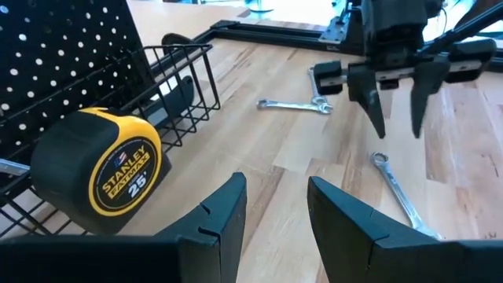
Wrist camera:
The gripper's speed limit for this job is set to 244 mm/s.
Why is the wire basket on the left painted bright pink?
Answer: The wire basket isn't pink; it's black.
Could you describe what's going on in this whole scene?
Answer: A robot workspace is set up on a light wooden surface, with metal wrenches lying on it and a tape measure by a black wire basket on the left. Dark gripper fingers reach in from the bottom edge, and another black gripper hangs over the table at the upper right.
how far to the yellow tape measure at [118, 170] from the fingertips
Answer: 11.9 cm
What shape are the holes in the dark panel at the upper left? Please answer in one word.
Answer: Round
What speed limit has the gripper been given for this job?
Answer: The gripper's speed limit is 244 mm/s.
